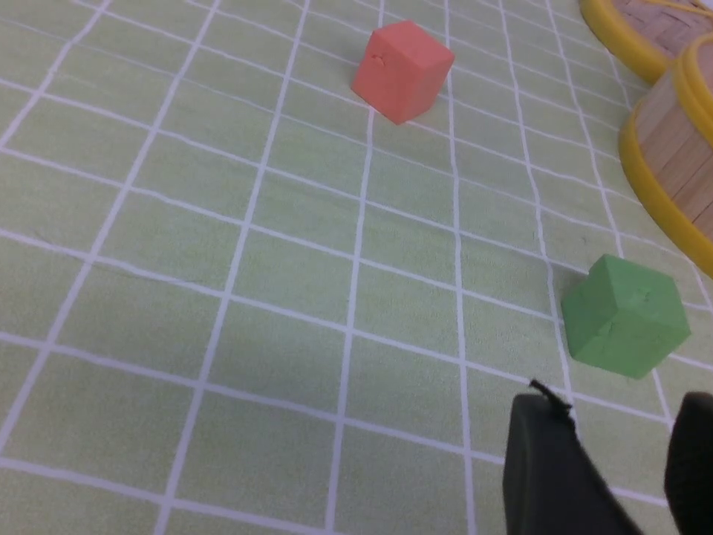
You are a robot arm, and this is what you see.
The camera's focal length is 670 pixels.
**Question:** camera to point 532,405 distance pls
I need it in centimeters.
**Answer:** Roughly 10.5cm

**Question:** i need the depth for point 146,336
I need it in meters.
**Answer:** Roughly 0.224m

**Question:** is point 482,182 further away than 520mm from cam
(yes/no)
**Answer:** No

